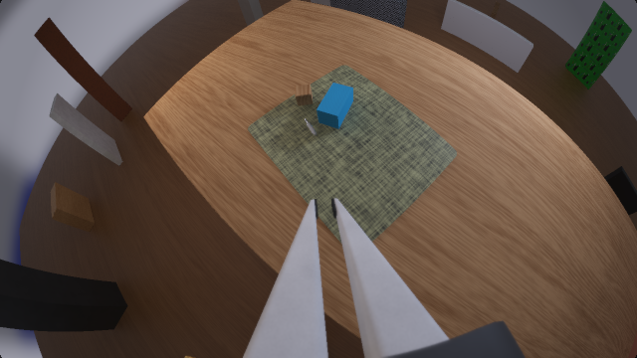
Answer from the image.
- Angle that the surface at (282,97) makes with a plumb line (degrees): 87 degrees
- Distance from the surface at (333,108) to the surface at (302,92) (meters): 0.080 meters
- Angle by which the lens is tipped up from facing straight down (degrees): 23 degrees
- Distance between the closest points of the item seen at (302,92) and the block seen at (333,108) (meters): 0.030 meters
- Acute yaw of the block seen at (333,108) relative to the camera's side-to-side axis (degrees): 65 degrees
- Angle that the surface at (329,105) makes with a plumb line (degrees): 90 degrees
